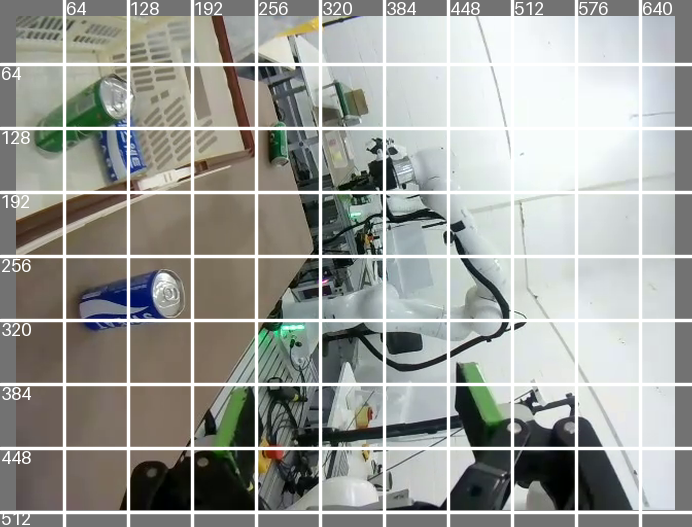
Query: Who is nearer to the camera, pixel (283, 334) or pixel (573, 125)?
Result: pixel (283, 334)
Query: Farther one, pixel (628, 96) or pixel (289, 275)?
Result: pixel (628, 96)
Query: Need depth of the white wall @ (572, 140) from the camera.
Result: 368 cm
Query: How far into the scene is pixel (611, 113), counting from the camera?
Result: 337 cm
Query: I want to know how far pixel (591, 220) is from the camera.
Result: 399 cm
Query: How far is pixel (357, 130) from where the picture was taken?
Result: 436 cm
